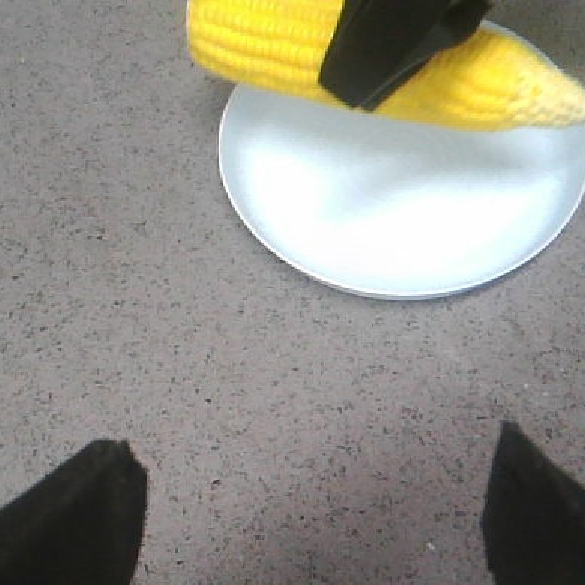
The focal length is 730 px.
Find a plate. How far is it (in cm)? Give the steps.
Position in the image: (384, 209)
Edges: (224, 181), (567, 221)
Apparent size = √((567 - 224)² + (221 - 181)²) = 345 px
Physical size ≈ 16.4 cm
Distance from the camera = focal length × physical size / apparent size = 730 × 16.4 / 345 = 34.7 cm
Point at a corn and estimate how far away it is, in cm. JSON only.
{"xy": [488, 83], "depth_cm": 30.4}
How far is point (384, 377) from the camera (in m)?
0.328
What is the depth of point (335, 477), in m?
0.309
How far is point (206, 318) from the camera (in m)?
0.345
